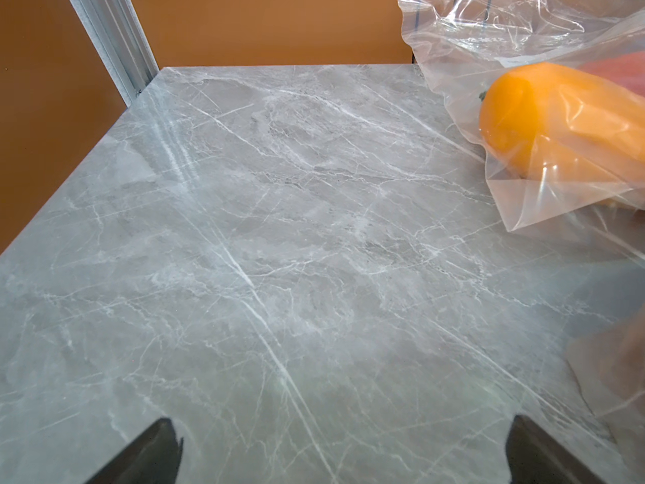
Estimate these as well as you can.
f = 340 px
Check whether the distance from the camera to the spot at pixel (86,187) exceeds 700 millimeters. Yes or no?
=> no
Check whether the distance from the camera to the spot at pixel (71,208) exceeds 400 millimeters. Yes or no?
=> no
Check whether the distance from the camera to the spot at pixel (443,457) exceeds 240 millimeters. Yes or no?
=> no
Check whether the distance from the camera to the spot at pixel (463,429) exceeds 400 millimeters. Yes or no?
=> no
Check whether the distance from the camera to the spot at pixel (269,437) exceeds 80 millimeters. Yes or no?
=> yes
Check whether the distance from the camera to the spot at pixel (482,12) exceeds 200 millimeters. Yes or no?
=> yes
